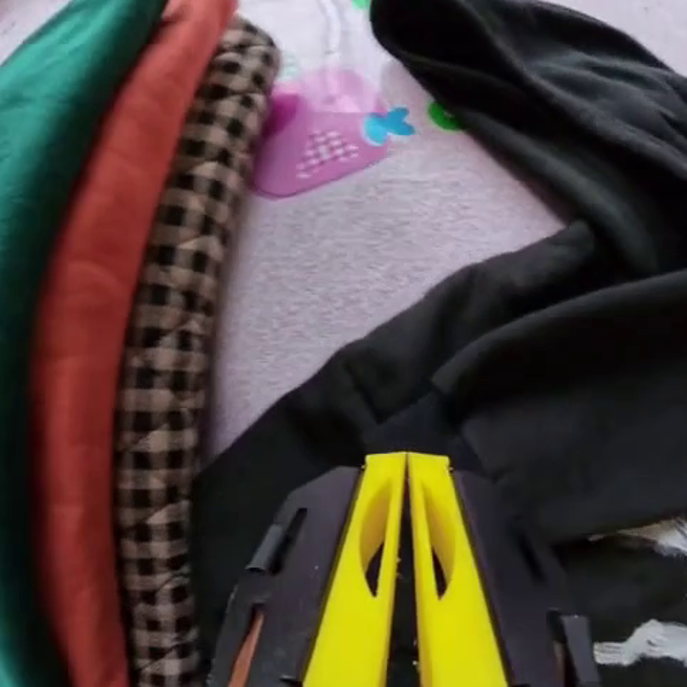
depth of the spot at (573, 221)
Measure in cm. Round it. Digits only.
26
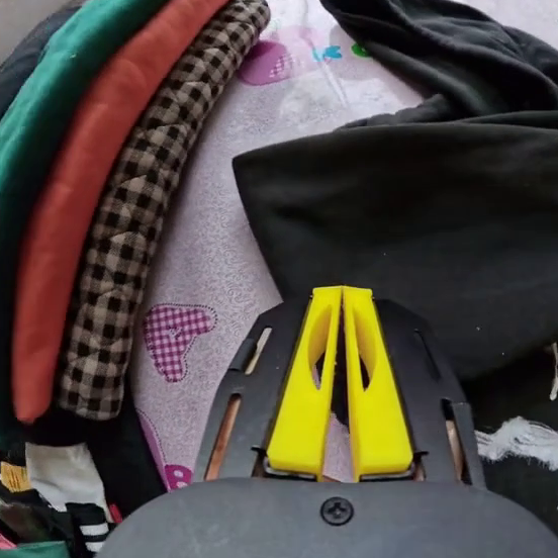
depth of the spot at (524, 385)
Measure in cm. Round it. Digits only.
18
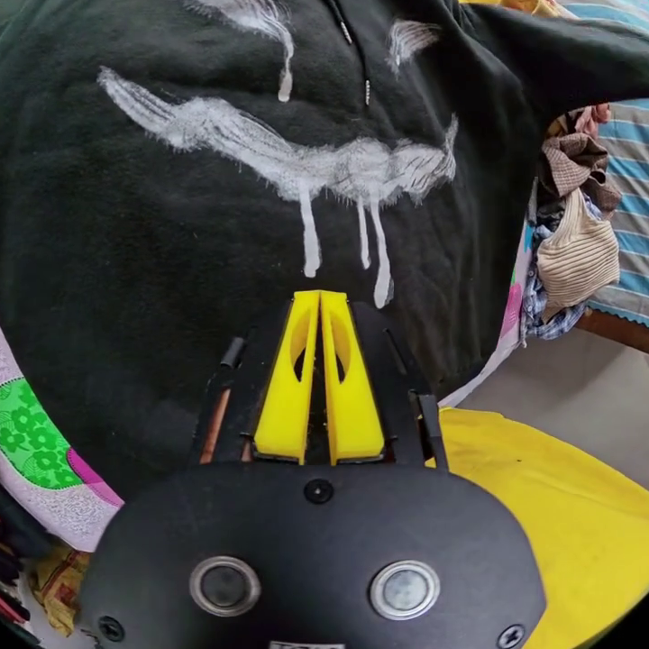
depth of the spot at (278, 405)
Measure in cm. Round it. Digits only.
7
